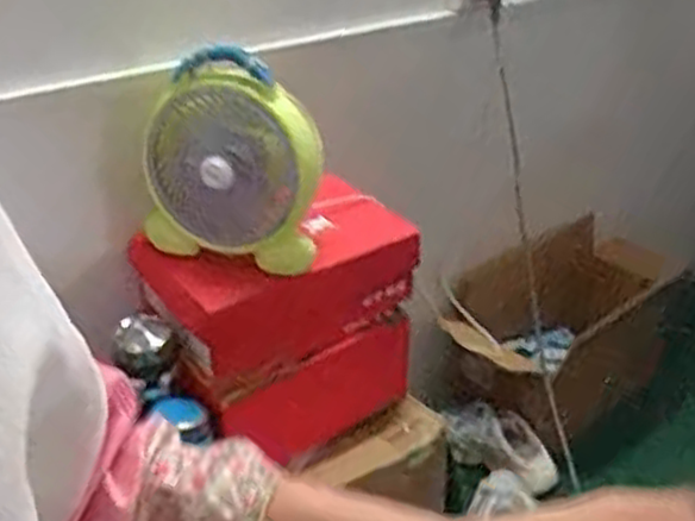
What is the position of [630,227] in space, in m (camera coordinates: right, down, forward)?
(0.482, -0.056, 1.482)

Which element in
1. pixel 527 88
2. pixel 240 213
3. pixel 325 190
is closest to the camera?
pixel 240 213

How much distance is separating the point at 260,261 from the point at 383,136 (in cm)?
74.3

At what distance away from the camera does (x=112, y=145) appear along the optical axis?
106.1 cm

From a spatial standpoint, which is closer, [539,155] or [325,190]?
[325,190]

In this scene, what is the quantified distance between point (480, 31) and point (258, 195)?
627mm

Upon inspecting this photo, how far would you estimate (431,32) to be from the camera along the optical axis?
1558mm

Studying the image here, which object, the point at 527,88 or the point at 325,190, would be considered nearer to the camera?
the point at 325,190

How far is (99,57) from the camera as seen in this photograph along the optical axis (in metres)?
1.017

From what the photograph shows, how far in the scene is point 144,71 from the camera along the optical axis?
1.008m

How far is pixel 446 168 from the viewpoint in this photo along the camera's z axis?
5.480 ft

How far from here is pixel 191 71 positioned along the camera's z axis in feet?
3.270

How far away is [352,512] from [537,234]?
1.233 m

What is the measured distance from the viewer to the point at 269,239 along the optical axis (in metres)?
1.069

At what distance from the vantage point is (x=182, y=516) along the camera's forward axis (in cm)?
37.2

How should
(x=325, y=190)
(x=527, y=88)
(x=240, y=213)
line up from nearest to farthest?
1. (x=240, y=213)
2. (x=325, y=190)
3. (x=527, y=88)

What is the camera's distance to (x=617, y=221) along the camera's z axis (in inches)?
56.72

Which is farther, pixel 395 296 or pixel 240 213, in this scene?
pixel 395 296

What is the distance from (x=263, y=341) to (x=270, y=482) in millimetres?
685

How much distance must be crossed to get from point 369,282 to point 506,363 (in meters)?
0.423

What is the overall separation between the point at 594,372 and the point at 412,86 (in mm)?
627

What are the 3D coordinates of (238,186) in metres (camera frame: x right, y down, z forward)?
(-0.132, -0.090, 1.052)

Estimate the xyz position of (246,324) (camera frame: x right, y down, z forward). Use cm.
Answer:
(-12.4, 7.9, 107.8)
